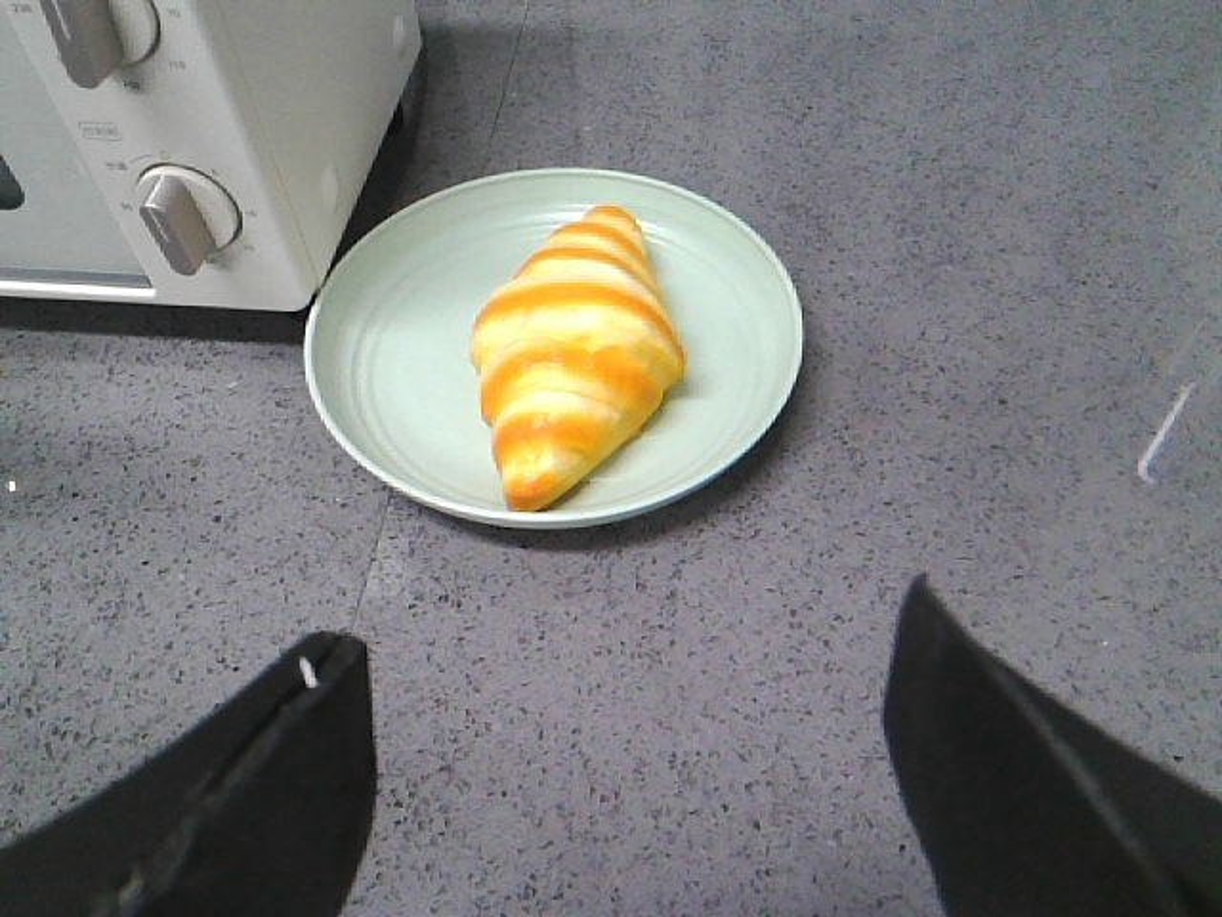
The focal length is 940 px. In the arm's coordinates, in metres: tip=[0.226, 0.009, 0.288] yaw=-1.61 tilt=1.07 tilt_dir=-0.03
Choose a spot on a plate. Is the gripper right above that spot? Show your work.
Plate: pixel (392, 381)
Going straight down, the gripper lands: below the picture
Gap right in the picture ~ -0.098 m
Gap up in the picture ~ 0.217 m
Picture right, in the arm's axes = (cos(yaw), sin(yaw)) = (cos(-1.61), sin(-1.61)) = (-0.039, -0.999)
Picture up, in the arm's axes = (-sin(yaw), cos(yaw)) = (0.999, -0.039)
Move = gap right * picture right + gap up * picture up = -0.098 * (-0.039, -0.999) + 0.217 * (0.999, -0.039) = (0.221, 0.089) m
New position = tip + move = (0.226, 0.009) + (0.221, 0.089) = (0.447, 0.098) m
Distance to move = sqrt(0.221**2 + 0.089**2) = 0.238 m
Lined up (within 0.02 m)? 0.238 >= 0.02, so no
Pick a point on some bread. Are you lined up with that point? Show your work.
Bread: pixel (579, 354)
Going straight down, the gripper lands: below the picture
Gap right in the picture ~ -0.018 m
Gap up in the picture ~ 0.190 m
Picture right, in the arm's axes = (cos(yaw), sin(yaw)) = (cos(-1.61), sin(-1.61)) = (-0.039, -0.999)
Picture up, in the arm's axes = (-sin(yaw), cos(yaw)) = (0.999, -0.039)
Move = gap right * picture right + gap up * picture up = -0.018 * (-0.039, -0.999) + 0.190 * (0.999, -0.039) = (0.191, 0.011) m
New position = tip + move = (0.226, 0.009) + (0.191, 0.011) = (0.417, 0.020) m
Distance to move = sqrt(0.191**2 + 0.011**2) = 0.191 m
Lined up (within 0.02 m)? 0.191 >= 0.02, so no
